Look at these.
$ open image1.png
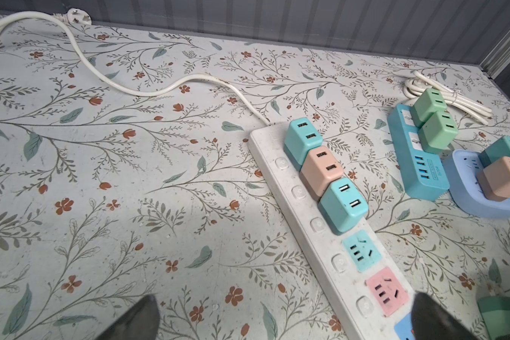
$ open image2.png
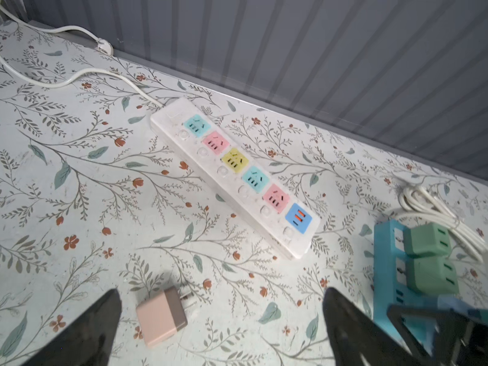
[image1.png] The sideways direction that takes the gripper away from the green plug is left.
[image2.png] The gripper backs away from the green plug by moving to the left.
